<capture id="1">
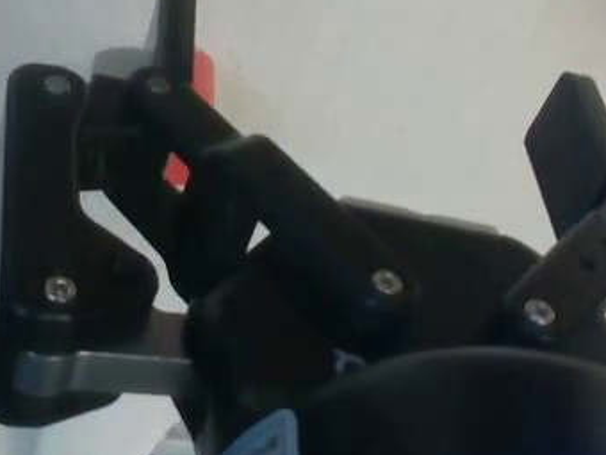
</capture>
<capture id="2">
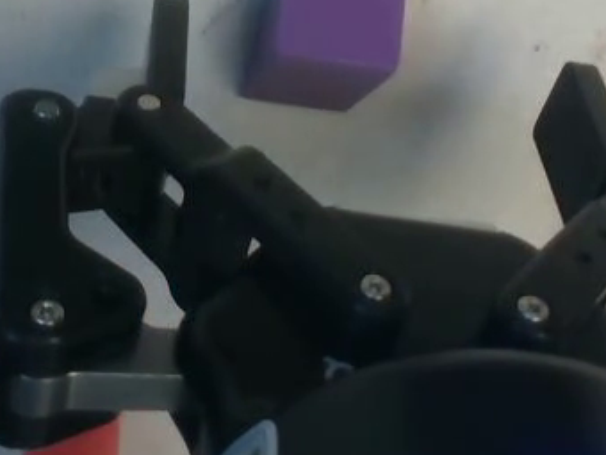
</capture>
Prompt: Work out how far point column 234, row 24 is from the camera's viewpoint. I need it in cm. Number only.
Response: 26.4

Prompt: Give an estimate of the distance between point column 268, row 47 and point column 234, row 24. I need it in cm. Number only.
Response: 2.2

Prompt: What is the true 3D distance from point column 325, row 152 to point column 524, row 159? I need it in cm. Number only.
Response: 5.5

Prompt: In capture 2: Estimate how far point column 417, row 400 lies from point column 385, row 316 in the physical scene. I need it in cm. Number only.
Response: 1.9

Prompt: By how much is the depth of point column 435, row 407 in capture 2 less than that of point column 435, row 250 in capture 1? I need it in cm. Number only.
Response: 3.9

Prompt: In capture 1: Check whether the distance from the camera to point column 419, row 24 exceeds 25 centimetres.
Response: Yes.

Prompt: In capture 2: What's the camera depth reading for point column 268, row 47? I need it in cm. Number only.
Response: 24.6

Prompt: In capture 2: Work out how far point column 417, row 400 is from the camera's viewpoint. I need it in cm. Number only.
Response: 11.9

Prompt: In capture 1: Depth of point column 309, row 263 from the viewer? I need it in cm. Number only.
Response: 14.4

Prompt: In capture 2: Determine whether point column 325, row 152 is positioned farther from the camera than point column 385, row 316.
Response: Yes.

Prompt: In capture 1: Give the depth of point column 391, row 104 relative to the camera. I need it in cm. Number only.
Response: 48.4

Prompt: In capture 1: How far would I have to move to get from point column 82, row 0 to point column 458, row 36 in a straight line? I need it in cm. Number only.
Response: 15.8

